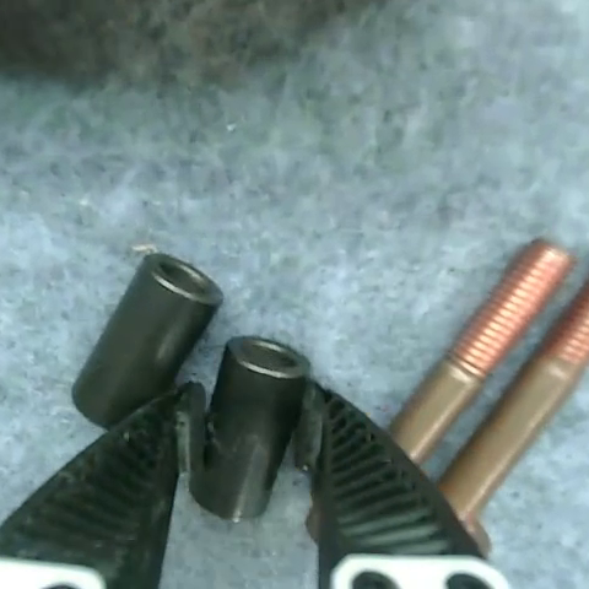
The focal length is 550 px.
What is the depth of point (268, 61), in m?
0.103
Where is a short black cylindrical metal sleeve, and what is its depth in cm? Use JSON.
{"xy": [168, 303], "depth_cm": 10.2}
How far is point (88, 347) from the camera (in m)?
0.123
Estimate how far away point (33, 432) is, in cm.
13.1
